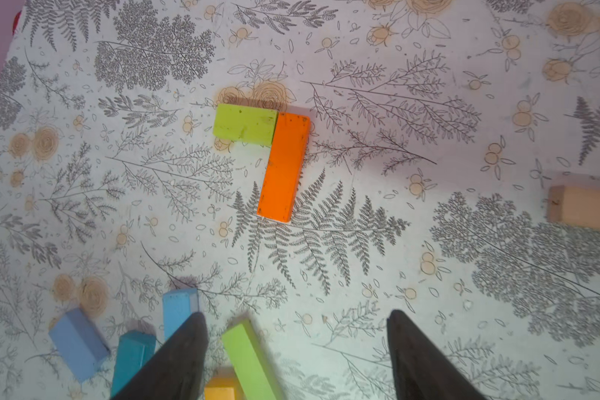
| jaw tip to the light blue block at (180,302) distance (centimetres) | 18.0 |
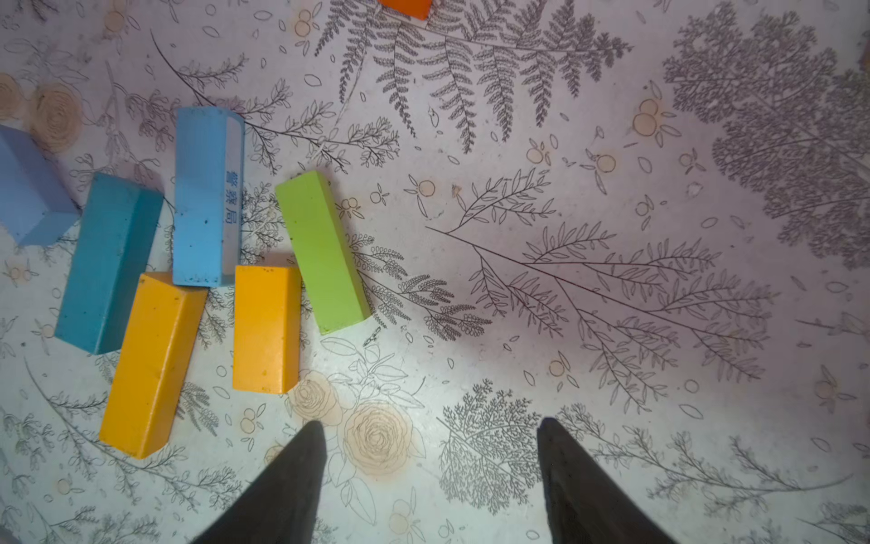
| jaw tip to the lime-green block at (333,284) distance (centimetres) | 8.6 |
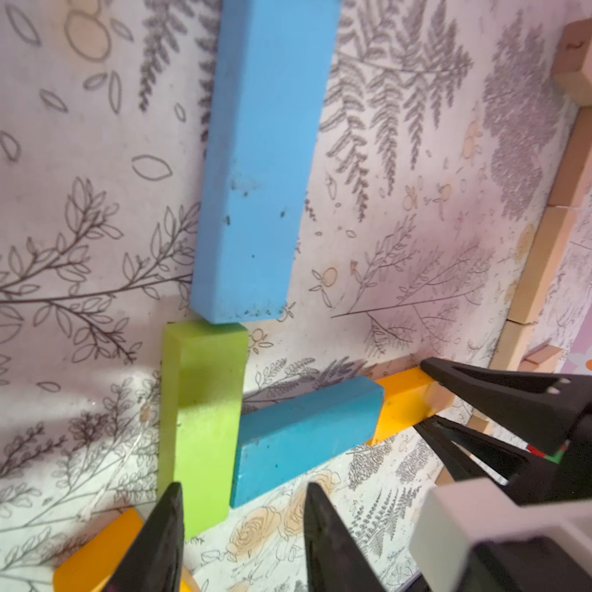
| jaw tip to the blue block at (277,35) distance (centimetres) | 11.2 |
